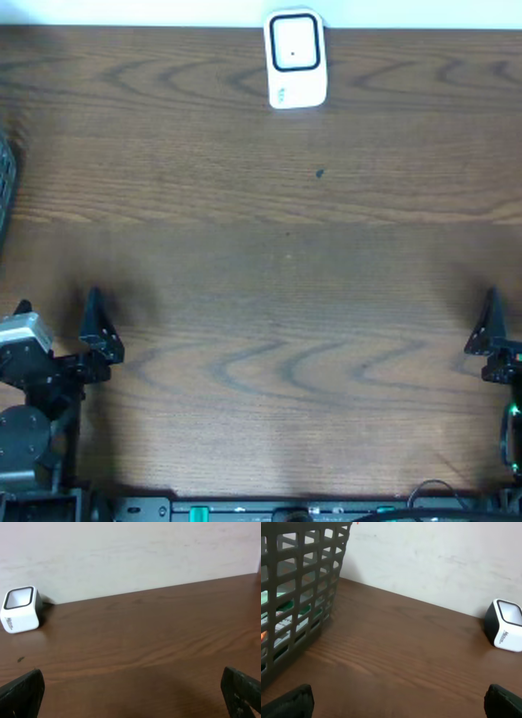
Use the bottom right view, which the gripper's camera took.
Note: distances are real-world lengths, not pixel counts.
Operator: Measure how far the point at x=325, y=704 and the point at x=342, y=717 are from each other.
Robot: 2.8 centimeters.
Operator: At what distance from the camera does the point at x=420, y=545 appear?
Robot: 55.5 centimeters.
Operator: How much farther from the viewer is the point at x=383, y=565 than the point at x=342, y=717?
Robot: 35.1 centimeters.
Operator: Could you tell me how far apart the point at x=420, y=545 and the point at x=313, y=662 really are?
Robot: 41.8 centimeters.
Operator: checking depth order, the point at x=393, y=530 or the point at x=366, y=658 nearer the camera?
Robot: The point at x=366, y=658.
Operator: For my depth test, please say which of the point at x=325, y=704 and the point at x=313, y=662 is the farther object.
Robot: The point at x=313, y=662.
